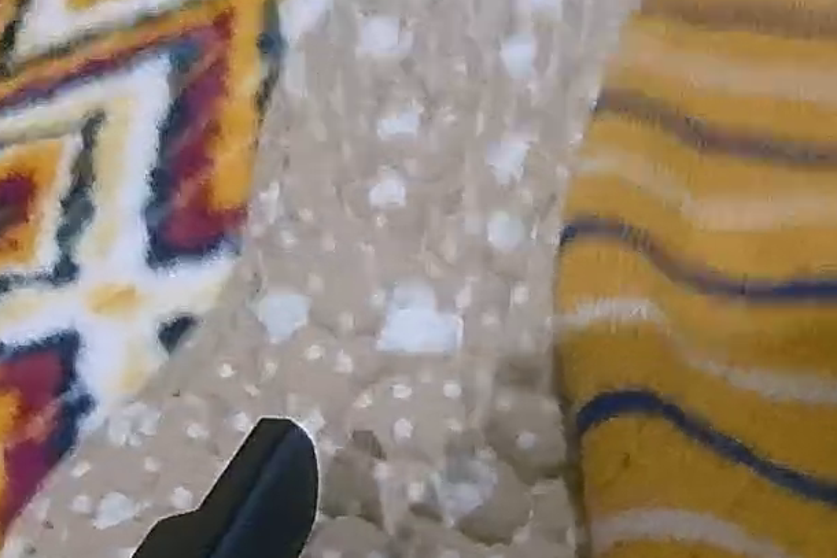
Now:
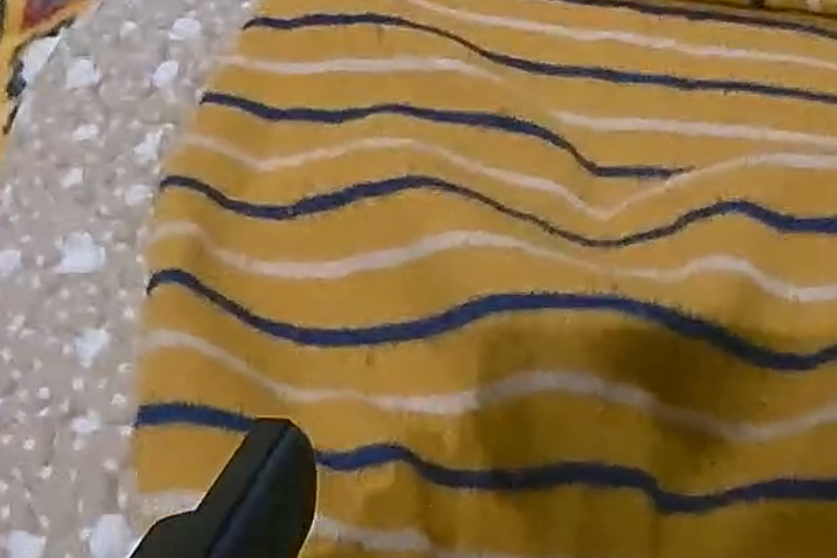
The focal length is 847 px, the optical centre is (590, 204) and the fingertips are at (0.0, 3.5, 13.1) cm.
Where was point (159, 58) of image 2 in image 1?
[504, 33]
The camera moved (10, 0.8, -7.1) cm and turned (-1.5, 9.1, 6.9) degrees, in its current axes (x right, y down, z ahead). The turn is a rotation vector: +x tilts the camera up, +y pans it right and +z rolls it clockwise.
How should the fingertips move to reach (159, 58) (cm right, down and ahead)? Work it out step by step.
Same point in image 1: (504, 33)
Lens distortion: too large to triangulate
Depth by eye ~ 29.2 cm
Right of the camera ~ -16.5 cm
Down from the camera ~ -5.6 cm
Offset = (right, down, depth) - fingertips = (-16.5, -5.6, 29.2) - (0.0, 3.5, 13.1) = (-16.5, -9.1, 16.1) cm
Would the fingertips close on that exact spot? no
